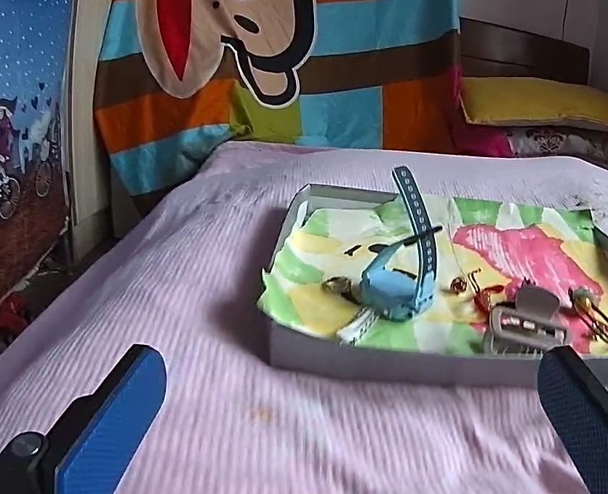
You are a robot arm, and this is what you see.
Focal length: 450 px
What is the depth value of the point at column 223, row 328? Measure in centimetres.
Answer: 27.8 centimeters
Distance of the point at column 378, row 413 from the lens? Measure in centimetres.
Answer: 24.4 centimeters
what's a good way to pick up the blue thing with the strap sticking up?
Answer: gently, by its body
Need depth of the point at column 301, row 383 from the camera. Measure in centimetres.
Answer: 26.2 centimeters
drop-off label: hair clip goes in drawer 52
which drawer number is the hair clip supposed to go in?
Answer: drawer 52
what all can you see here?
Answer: a bed with a pink striped sheet, a shallow box holding a blue watch, a hair clip and small trinkets, a yellow pillow, and a colorful cartoon curtain.
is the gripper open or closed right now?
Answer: open
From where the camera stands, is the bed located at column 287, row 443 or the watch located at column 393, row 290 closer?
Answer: the bed
